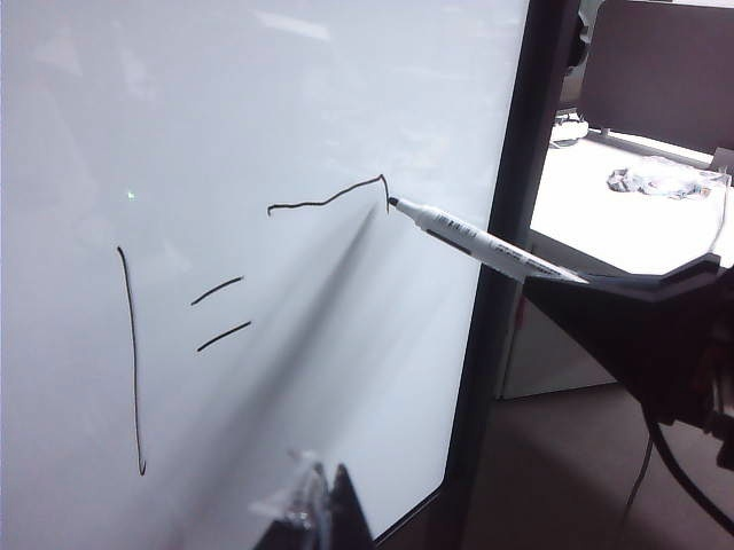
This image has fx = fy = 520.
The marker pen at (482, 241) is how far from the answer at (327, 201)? Around 85 millimetres, point to point.
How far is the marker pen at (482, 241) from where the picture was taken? Its depth is about 275 millimetres.
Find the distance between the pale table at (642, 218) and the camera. 988 millimetres or so.
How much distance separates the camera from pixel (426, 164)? 322 millimetres or so.
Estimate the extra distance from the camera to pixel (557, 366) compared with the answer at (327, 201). Close to 1272 millimetres.
